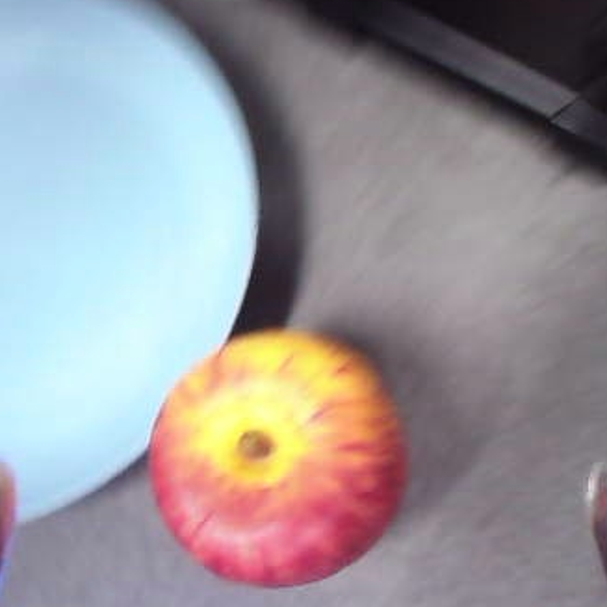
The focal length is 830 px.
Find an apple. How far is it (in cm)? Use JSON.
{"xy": [279, 439], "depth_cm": 21.5}
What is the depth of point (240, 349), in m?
0.224
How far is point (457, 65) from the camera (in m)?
0.281
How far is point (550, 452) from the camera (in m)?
0.265
